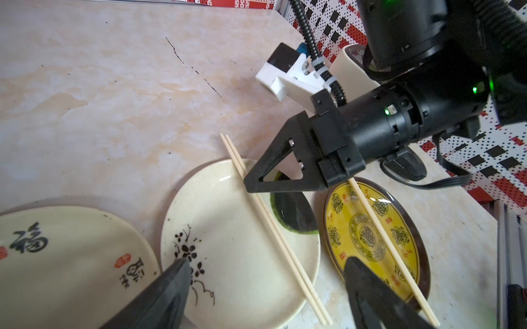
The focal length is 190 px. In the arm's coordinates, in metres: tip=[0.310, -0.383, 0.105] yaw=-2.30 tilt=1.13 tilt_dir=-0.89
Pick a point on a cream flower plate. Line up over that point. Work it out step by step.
Cream flower plate: at (228, 257)
Going straight down, the gripper lands at: (233, 284)
Error right in the image: about -0.007 m
Error up in the image: about 0.020 m
Image right, in the arm's axes = (cos(yaw), sin(yaw)) = (cos(-2.30), sin(-2.30)) = (-0.666, -0.746)
Image up, in the arm's axes = (-sin(yaw), cos(yaw)) = (0.746, -0.666)
Move = error right * image right + error up * image up = -0.007 * (-0.666, -0.746) + 0.020 * (0.746, -0.666) = (0.020, -0.008) m
Target = tip + move = (0.310, -0.383) + (0.020, -0.008) = (0.330, -0.391) m
Length of the move = sqrt(0.020^2 + (-0.008)^2) = 0.022 m
Already lined up (within 0.02 m)? 0.022 >= 0.02, so no
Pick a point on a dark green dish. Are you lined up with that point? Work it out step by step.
Dark green dish: at (293, 210)
Going straight down, the gripper lands at: (233, 284)
Error right in the image: about 0.061 m
Error up in the image: about 0.069 m
Image right, in the arm's axes = (cos(yaw), sin(yaw)) = (cos(-2.30), sin(-2.30)) = (-0.666, -0.746)
Image up, in the arm's axes = (-sin(yaw), cos(yaw)) = (0.746, -0.666)
Move = error right * image right + error up * image up = 0.061 * (-0.666, -0.746) + 0.069 * (0.746, -0.666) = (0.011, -0.091) m
Target = tip + move = (0.310, -0.383) + (0.011, -0.091) = (0.321, -0.474) m
Length of the move = sqrt(0.011^2 + (-0.091)^2) = 0.092 m
Lined up (within 0.02 m)? 0.092 >= 0.02, so no
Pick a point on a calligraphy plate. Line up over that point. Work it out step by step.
Calligraphy plate: at (56, 257)
Going straight down, the gripper lands at: (233, 284)
Error right in the image: about -0.130 m
Error up in the image: about 0.012 m
Image right, in the arm's axes = (cos(yaw), sin(yaw)) = (cos(-2.30), sin(-2.30)) = (-0.666, -0.746)
Image up, in the arm's axes = (-sin(yaw), cos(yaw)) = (0.746, -0.666)
Move = error right * image right + error up * image up = -0.130 * (-0.666, -0.746) + 0.012 * (0.746, -0.666) = (0.096, 0.089) m
Target = tip + move = (0.310, -0.383) + (0.096, 0.089) = (0.406, -0.294) m
Length of the move = sqrt(0.096^2 + 0.089^2) = 0.131 m
Already lined up (within 0.02 m)? 0.131 >= 0.02, so no
